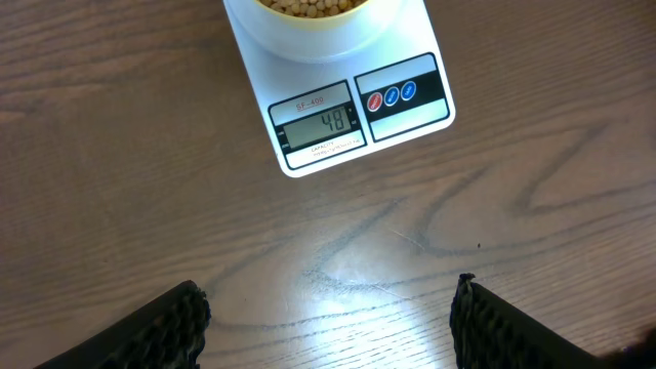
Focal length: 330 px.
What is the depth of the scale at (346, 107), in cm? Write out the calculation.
Physical size ≈ 14.9 cm
Edges: (254, 91), (432, 32)
Apparent size = √((432 − 254)² + (91 − 32)²) = 188 px
Depth = focal length × physical size ÷ apparent size = 330 × 14.9 ÷ 188 = 26.2 cm
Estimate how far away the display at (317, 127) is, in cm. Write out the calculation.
Physical size ≈ 5.1 cm
Edges: (287, 137), (347, 118)
Apparent size = √((347 − 287)² + (137 − 118)²) = 63 px
Depth = focal length × physical size ÷ apparent size = 330 × 5.1 ÷ 63 = 26.7 cm
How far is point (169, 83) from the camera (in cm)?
28.6
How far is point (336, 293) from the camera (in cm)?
29.2
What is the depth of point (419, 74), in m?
0.267
